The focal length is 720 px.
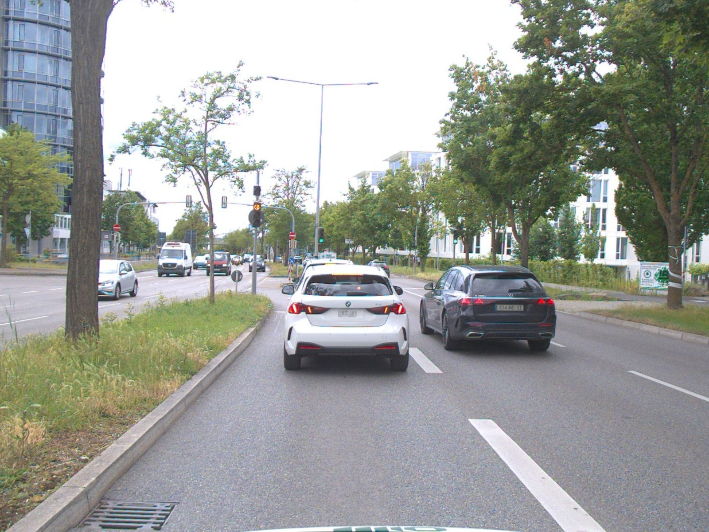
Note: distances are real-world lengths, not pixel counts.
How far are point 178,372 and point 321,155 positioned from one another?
34.6 metres

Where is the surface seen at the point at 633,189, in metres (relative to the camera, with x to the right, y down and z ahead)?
(13.88, -3.66, 35.69)

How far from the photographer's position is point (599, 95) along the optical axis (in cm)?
1899

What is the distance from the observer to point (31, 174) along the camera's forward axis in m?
52.5

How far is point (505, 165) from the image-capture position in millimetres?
22901

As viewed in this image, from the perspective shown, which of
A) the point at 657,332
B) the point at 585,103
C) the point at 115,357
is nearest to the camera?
the point at 115,357

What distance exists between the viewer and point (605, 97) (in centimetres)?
1902

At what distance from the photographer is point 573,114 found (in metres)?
23.6

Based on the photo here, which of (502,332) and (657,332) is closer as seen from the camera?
(502,332)

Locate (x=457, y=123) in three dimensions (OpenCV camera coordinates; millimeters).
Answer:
(5125, -6757, 35492)

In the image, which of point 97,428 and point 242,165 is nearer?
point 97,428

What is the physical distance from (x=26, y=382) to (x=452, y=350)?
317 inches

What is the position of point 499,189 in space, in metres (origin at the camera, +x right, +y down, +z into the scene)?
(7.20, -3.64, 35.55)

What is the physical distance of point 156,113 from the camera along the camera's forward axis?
19.2 meters

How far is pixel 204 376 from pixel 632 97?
554 inches

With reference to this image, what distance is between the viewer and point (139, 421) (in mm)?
6345

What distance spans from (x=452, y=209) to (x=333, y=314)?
3232 cm

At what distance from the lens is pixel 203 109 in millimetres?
19253

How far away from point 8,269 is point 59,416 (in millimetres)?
52357

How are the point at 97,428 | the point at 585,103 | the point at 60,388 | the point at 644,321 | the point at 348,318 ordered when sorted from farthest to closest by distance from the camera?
the point at 585,103 > the point at 644,321 > the point at 348,318 > the point at 60,388 > the point at 97,428

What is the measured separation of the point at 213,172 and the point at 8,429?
46.1 ft

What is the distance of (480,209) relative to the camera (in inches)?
1617

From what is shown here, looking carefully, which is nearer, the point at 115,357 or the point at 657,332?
the point at 115,357
